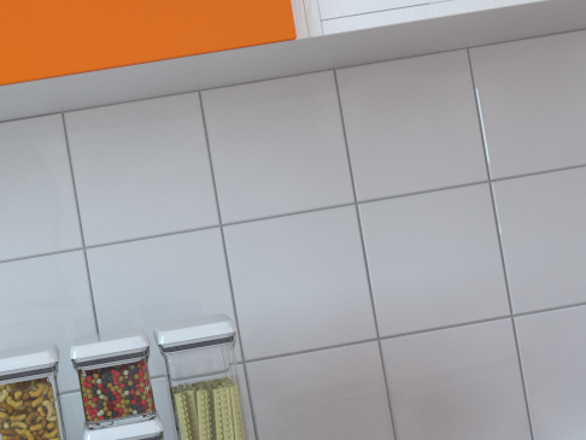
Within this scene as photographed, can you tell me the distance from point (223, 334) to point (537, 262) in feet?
1.68

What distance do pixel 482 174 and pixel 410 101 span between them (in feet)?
0.46

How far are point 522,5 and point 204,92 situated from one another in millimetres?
453

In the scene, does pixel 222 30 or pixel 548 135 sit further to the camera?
pixel 548 135

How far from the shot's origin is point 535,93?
5.01 feet

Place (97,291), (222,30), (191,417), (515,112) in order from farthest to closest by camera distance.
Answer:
(515,112) > (97,291) > (191,417) > (222,30)

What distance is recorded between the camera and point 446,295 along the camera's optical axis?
59.2 inches

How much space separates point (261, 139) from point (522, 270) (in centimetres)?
40

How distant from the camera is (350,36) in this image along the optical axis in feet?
3.81

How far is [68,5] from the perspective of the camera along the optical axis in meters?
1.05

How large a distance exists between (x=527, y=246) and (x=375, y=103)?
29cm

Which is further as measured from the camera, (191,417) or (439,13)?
(191,417)

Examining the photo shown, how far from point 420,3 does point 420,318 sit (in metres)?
0.51

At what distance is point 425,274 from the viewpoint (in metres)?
1.50

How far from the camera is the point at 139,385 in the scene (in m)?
1.21

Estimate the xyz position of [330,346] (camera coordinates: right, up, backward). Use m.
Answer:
(0.05, -0.17, -1.48)

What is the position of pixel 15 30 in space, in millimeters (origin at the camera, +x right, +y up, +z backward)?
(-276, 190, -1040)

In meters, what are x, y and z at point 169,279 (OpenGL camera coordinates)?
(-0.17, -0.08, -1.43)

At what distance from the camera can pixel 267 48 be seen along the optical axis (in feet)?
3.72

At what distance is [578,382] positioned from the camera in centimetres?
154

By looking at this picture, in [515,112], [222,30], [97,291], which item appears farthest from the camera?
[515,112]

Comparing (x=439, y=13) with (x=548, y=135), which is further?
(x=548, y=135)

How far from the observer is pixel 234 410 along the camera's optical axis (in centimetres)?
124
